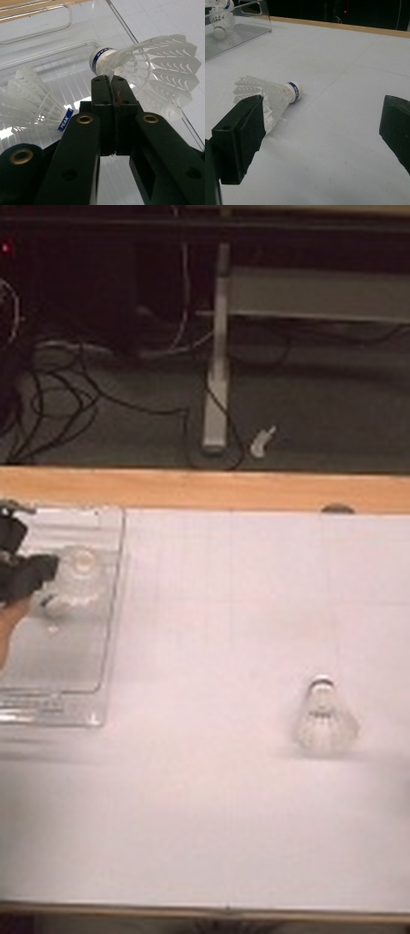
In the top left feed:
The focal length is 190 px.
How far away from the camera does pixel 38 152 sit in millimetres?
62

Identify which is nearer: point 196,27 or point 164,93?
point 164,93

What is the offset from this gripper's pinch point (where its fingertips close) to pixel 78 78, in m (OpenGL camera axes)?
(-0.032, 0.025, -0.126)

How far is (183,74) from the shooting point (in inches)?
5.86

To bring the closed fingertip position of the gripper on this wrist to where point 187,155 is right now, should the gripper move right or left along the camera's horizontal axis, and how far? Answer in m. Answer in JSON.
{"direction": "right", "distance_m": 0.026}

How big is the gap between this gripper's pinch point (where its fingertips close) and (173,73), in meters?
0.07

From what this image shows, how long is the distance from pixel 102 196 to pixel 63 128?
0.08 m

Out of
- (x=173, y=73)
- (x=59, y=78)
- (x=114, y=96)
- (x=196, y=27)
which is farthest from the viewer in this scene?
(x=196, y=27)

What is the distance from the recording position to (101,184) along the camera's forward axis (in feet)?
0.62

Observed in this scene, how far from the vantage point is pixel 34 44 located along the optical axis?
247mm

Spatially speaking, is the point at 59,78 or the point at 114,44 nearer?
the point at 59,78

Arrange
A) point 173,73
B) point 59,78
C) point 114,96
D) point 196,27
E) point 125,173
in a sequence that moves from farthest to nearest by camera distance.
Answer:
point 196,27
point 59,78
point 125,173
point 173,73
point 114,96

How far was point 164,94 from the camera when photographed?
0.524ft

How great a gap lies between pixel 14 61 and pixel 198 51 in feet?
0.85

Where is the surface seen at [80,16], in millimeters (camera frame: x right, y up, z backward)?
(-33, 129, -276)

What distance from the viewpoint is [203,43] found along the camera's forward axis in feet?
0.93

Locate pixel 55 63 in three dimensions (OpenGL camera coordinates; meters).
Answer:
(-0.061, 0.050, -0.239)

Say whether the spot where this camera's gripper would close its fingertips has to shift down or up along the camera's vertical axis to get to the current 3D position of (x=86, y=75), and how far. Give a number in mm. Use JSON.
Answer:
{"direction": "up", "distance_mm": 30}

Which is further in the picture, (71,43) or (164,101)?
(71,43)

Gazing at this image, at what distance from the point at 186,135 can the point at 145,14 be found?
0.642ft

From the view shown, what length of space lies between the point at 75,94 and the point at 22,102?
0.250 feet

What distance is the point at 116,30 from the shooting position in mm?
274

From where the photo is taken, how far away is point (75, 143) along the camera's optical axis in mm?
65

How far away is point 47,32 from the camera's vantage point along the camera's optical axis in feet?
0.84

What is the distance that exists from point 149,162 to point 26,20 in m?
0.27

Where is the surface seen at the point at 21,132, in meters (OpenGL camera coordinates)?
(-0.088, -0.032, -0.199)

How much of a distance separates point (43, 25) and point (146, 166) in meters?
0.25
